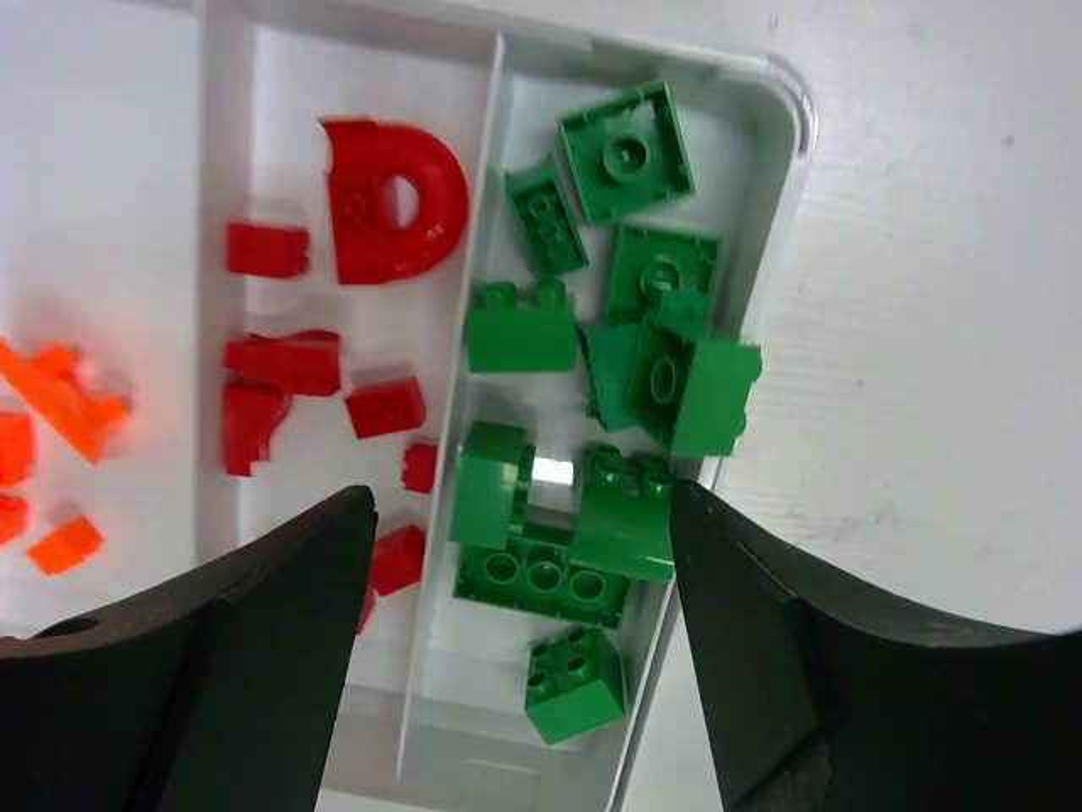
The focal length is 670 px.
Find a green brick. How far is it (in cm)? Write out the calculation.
Location: (546, 227)
Edges: (528, 169), (562, 272)
Size in pixels = sqrt((562 - 528)^2 + (272 - 169)^2) = 108 px
Physical size ≈ 3.2 cm
Distance = focal length * physical size / size in pixels = 670 * 3.2 / 108 = 19.9 cm
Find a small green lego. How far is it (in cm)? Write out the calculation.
Location: (497, 455)
Edges: (484, 546), (500, 425)
Size in pixels = sqrt((500 - 484)^2 + (546 - 425)^2) = 122 px
Physical size ≈ 4.0 cm
Distance = focal length * physical size / size in pixels = 670 * 4.0 / 122 = 22.0 cm
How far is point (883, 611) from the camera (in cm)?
7.6
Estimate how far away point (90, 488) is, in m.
0.254
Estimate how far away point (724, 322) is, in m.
0.204
